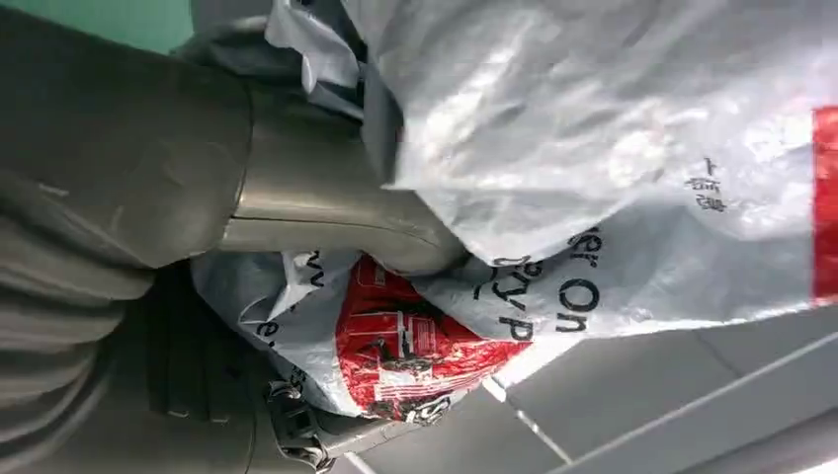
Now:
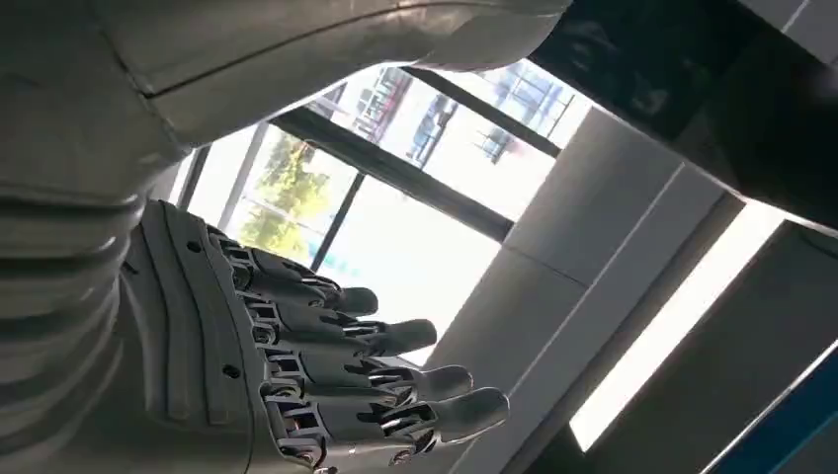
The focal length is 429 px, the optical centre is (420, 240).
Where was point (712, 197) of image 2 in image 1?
out of view
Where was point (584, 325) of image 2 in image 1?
[714, 419]
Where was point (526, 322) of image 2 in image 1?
[642, 388]
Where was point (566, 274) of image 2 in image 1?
[712, 355]
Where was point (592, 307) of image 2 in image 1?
[732, 404]
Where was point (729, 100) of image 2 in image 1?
out of view
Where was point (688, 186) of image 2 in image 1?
out of view
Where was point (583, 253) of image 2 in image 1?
[744, 339]
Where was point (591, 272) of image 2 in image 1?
[746, 364]
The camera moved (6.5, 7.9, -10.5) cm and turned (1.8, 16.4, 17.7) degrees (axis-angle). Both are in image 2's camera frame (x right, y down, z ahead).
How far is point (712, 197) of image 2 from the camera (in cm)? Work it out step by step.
Same point in image 1: out of view, so can't triangulate
Depth by eye ~ 267.1 cm
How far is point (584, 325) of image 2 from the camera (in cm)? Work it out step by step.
Same point in image 1: (714, 419)
Lens distortion: small
With the camera's turn undone = (714, 419) rotated by (-1.8, -16.4, -17.7) degrees = (598, 340)
Disparity in y = 340 - 325 = 15 px
Pixels from centre = 340 - 240 = 100 px
Depth = (focal length * move down - pixels from centre * move ahead) / disparity = (429 * 7.9 - 100 * (-10.5)) / 15 = (3389.1 - (-1050)) / 15 = 4439.1 / 15 = 295.9 cm
